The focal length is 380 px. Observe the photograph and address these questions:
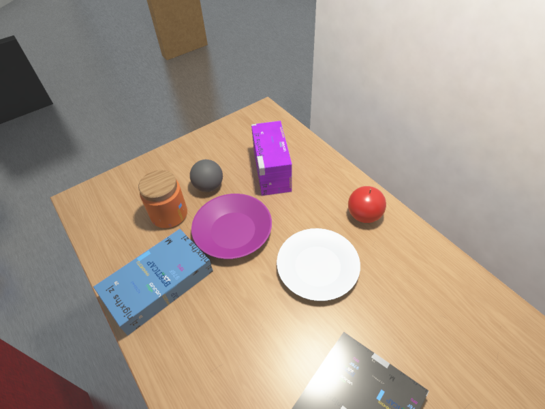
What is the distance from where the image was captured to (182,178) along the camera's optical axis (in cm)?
82.1

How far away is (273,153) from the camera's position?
74.2 centimetres

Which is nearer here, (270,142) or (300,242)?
(300,242)

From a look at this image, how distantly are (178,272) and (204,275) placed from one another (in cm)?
4.9

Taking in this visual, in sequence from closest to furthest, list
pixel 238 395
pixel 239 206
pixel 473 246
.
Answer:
1. pixel 238 395
2. pixel 239 206
3. pixel 473 246

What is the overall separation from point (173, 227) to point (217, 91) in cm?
202.1

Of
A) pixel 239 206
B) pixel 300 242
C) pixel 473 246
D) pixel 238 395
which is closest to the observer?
pixel 238 395

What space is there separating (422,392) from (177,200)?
49.4cm

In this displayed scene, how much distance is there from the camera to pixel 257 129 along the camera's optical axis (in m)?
0.790

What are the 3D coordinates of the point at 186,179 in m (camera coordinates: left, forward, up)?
(0.185, 0.818, 0.053)

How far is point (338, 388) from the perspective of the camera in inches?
20.67

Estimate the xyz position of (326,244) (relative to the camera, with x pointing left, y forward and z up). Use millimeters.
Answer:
(-98, 692, -72)

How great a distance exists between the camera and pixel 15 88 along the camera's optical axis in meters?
2.364

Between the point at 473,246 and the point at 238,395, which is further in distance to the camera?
the point at 473,246

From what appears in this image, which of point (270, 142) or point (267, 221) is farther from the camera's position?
point (270, 142)

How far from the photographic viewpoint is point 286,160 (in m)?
0.729

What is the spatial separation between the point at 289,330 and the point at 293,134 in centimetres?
47.0

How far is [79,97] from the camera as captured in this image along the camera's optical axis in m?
2.596

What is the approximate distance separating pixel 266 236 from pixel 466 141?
17.37 inches

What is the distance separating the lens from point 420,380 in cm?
54.8

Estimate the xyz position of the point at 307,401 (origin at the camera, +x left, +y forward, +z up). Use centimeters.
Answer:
(-4.7, 51.6, -26.6)

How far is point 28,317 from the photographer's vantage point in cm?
159.6

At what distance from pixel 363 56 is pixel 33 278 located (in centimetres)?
167.5
